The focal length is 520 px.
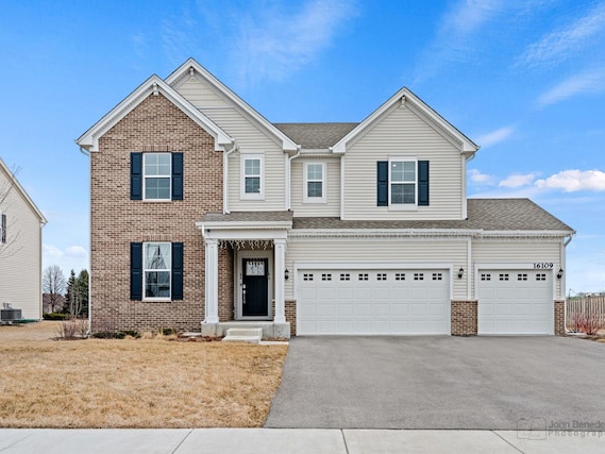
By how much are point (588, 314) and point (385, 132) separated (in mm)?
12655

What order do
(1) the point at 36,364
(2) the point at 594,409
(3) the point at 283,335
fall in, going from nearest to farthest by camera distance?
1. (2) the point at 594,409
2. (1) the point at 36,364
3. (3) the point at 283,335

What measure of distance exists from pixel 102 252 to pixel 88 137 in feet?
12.7

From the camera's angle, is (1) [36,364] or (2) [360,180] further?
(2) [360,180]

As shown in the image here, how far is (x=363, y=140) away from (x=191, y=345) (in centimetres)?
924

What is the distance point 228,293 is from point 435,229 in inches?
282

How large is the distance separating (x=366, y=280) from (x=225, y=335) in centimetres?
498

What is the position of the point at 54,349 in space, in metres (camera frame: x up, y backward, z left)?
(-3.07, -12.87, 6.23)

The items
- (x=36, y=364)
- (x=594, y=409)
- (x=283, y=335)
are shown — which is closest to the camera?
(x=594, y=409)

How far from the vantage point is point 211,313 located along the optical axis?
53.6 ft

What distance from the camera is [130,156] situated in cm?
1718

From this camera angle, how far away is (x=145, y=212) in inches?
674

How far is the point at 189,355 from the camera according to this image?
11.9 m

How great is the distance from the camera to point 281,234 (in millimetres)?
16460

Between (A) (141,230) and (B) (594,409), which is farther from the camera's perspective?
(A) (141,230)

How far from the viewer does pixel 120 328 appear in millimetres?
16800

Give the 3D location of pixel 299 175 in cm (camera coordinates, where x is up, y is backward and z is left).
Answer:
(184, -1859, 12)

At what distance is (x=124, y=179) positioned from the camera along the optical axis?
17191 millimetres

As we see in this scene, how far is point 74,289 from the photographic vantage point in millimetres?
34299

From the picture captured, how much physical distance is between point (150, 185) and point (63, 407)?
10.5 metres

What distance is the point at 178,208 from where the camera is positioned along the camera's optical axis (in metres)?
17.1

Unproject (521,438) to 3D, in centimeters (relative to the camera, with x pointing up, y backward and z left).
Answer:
(-275, -674, -284)
